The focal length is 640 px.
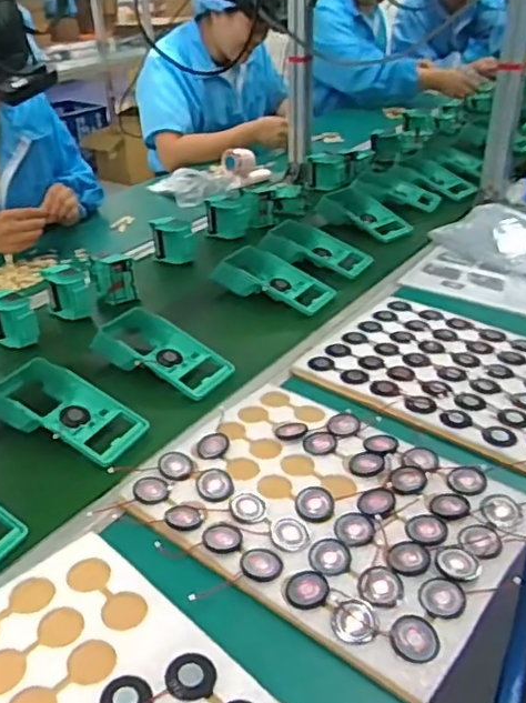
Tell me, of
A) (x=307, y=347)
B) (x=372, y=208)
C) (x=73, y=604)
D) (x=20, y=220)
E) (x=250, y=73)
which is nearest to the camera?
(x=73, y=604)

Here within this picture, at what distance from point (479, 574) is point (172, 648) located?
26.2 cm

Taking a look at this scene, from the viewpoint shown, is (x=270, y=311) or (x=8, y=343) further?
(x=270, y=311)

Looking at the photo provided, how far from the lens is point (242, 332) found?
1.078 m

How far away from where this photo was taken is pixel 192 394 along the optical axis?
2.573ft

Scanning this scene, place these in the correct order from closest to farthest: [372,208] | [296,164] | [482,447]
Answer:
[482,447] → [372,208] → [296,164]

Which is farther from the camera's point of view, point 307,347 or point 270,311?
point 270,311

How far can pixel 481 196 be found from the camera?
1.348m

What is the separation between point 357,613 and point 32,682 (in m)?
0.244

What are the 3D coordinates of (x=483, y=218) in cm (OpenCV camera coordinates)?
(38.8, -23.5, 117.3)

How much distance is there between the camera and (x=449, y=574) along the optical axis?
1.730ft

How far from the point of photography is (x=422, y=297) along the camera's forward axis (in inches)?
40.46

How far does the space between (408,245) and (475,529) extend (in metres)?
0.731

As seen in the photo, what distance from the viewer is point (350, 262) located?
112.9cm

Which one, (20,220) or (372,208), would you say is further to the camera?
(372,208)

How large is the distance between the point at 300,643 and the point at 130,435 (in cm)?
31.1

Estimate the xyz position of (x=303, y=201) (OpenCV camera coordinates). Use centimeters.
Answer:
(8.4, -31.8, 138.4)

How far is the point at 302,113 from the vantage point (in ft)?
5.017

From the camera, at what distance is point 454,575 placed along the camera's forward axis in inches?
20.75

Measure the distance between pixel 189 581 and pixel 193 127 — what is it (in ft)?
5.050

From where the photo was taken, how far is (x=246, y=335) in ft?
3.520

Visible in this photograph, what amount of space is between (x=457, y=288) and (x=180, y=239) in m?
0.482

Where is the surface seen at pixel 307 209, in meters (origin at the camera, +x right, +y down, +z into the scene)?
(0.093, -0.302, 1.383)
